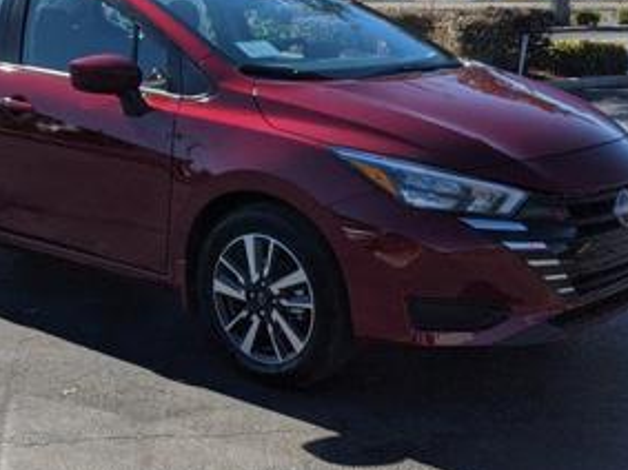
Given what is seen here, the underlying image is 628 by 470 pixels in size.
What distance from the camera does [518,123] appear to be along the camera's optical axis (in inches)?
173

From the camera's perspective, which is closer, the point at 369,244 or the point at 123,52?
the point at 369,244

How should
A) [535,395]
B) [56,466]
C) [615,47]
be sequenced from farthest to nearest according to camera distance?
[615,47]
[535,395]
[56,466]

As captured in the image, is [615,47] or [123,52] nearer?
[123,52]

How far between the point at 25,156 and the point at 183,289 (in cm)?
107

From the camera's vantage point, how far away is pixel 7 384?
4486 mm

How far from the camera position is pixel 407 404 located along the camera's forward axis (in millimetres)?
4435

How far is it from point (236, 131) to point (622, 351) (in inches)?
79.0

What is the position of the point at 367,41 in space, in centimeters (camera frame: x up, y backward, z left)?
(91, -530, -25)

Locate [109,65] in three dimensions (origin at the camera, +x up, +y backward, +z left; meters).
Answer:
(0.68, -4.51, 0.82)

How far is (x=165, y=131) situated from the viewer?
4516 millimetres

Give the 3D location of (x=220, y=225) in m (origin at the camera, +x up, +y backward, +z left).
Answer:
(0.04, -4.41, 0.36)

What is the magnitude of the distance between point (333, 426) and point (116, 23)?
1.98 meters

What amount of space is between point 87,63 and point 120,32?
1.25ft

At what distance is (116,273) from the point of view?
489cm

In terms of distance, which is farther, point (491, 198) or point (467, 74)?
point (467, 74)

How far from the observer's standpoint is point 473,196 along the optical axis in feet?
13.2

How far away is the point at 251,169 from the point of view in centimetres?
423

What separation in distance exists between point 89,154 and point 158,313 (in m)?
0.99

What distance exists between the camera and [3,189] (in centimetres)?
521

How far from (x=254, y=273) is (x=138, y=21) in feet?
4.11

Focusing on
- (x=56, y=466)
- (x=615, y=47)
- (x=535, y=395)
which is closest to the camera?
(x=56, y=466)

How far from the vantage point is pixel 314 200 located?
411 cm
